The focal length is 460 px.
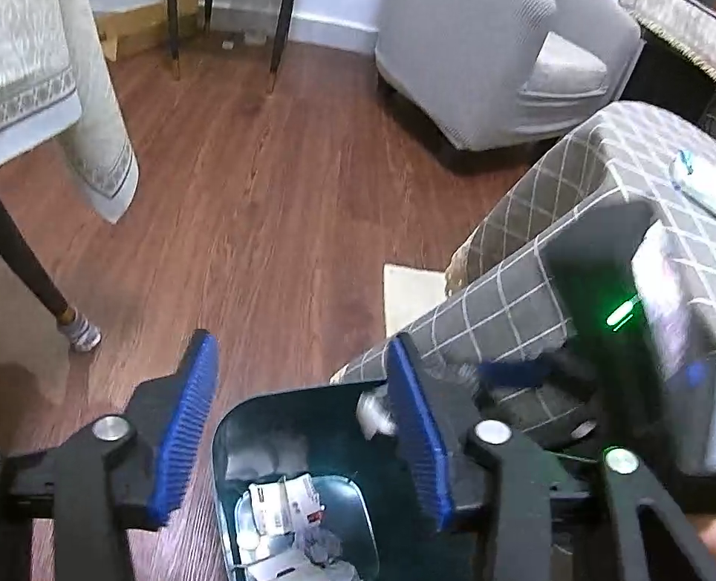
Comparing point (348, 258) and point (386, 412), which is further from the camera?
point (348, 258)

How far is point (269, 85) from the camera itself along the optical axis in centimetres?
126.0

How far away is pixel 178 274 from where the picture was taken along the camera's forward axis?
30.40 inches

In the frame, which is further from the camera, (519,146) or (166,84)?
(519,146)

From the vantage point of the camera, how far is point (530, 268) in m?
0.33

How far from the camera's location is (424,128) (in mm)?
1286

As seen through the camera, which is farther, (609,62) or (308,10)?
(308,10)

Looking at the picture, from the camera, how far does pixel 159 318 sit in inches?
27.95

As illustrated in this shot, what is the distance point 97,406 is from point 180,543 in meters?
0.24

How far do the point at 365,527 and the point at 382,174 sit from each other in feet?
2.65

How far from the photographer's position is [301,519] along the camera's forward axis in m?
0.55

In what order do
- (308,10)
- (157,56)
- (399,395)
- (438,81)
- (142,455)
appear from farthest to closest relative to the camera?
1. (308,10)
2. (157,56)
3. (438,81)
4. (399,395)
5. (142,455)

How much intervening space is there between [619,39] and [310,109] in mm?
1008

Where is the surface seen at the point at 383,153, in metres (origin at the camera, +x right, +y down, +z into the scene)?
(0.071, -0.354, 1.154)

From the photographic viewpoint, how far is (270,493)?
56.7 cm

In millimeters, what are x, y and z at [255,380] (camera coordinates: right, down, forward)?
(-157, 143, 693)

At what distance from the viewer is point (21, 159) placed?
0.84 meters

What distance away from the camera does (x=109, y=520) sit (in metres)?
0.06

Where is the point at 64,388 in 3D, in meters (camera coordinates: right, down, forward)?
(-0.439, 0.167, 0.585)

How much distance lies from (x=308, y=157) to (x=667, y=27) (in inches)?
53.65

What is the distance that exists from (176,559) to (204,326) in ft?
1.26

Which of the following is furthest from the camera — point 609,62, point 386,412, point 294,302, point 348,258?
point 609,62

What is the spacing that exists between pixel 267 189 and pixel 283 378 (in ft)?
1.48
